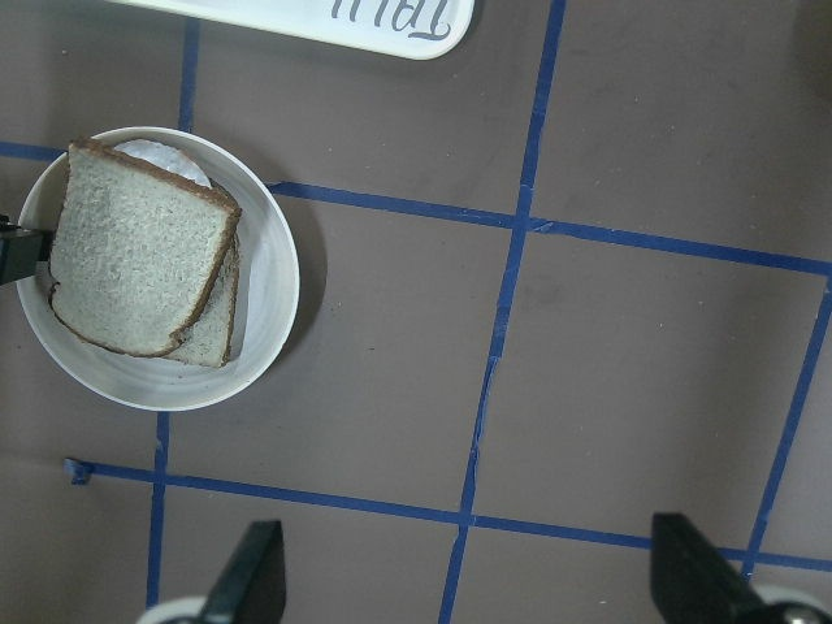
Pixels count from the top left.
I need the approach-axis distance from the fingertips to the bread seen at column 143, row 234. Around 9.5in to go.
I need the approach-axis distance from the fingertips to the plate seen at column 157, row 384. Around 11.4in to go.
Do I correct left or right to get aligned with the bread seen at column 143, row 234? Left, judging by the image.
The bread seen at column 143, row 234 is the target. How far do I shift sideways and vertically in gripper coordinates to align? It's 7.5in to the left and 3.2in up in the gripper's frame.
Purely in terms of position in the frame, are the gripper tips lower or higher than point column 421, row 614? The gripper tips are higher in the frame.
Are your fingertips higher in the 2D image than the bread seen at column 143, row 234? No.
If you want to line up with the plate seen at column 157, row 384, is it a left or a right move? left
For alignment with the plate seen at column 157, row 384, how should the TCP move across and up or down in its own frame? You'd move 8.2in to the left and 1.1in down.
